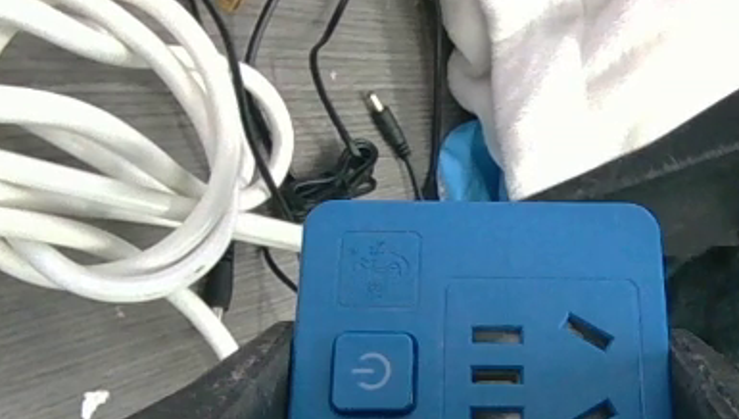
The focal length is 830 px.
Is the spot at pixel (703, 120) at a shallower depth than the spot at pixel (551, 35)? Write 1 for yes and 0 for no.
1
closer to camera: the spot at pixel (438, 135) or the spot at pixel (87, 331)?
spot at pixel (87, 331)
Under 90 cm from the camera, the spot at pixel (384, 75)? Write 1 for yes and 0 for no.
1
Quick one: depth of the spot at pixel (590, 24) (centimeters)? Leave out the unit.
36.3
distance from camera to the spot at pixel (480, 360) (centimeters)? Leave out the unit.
12.3
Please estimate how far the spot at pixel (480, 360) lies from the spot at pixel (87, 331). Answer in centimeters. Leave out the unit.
15.9
